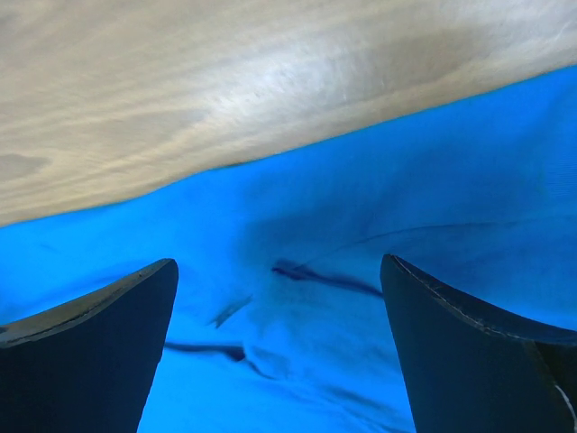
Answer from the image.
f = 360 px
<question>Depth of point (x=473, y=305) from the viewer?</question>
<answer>I'd estimate 91 millimetres.</answer>
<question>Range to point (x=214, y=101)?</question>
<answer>It's roughly 170 millimetres from the lens.</answer>
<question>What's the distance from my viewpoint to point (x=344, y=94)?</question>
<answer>Close to 146 millimetres.</answer>
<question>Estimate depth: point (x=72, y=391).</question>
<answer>It's 79 millimetres away.</answer>
